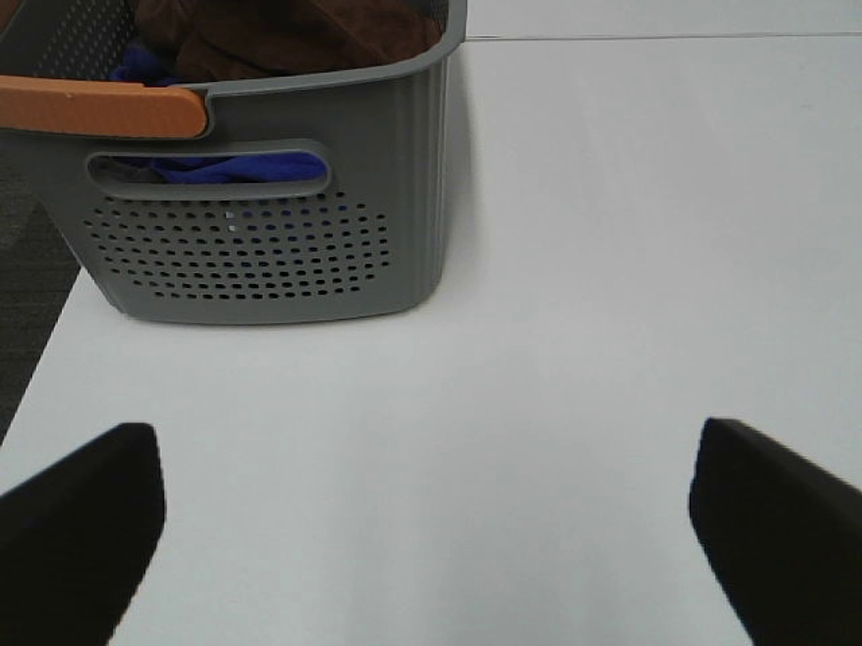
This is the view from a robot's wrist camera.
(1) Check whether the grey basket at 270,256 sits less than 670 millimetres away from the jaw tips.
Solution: Yes.
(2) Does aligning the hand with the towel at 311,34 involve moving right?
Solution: No.
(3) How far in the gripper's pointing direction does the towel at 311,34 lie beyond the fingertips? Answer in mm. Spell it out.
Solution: Four hundred six millimetres.
